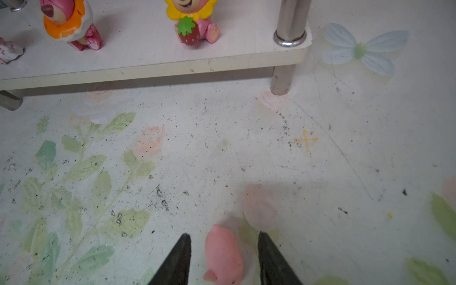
**Question:** Which way is the shelf leg at (284,72) from the fingertips, left or right, and how far?
A) right 3 inches B) left 3 inches
**Answer:** A

**Question:** Say the move that gets the fingers lined up with the pink pig at (224,258).
A) right 0 inches; down 2 inches B) right 0 inches; up 2 inches
**Answer:** A

**Question:** Along the approach axis only, how far from the fingertips to the shelf leg at (284,72)?
A) 3 inches B) 9 inches C) 5 inches
**Answer:** C

**Question:** The shelf leg at (284,72) - up or down from the gripper's centerline in the wrist image?
A) down B) up
**Answer:** B

